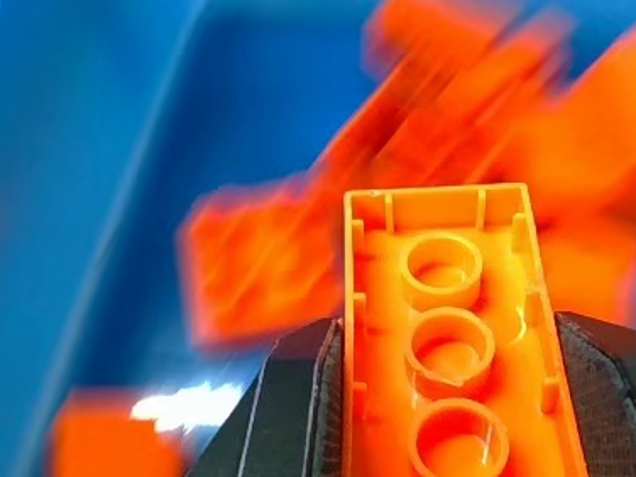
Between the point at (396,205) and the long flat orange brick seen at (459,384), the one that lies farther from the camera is the point at (396,205).
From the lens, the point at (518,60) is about 0.164 metres away.
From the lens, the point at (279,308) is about 0.130 metres away.
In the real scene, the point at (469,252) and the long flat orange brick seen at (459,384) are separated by 0.024 metres, point to point.
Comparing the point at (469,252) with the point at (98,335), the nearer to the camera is the point at (469,252).
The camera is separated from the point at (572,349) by 0.088 metres.
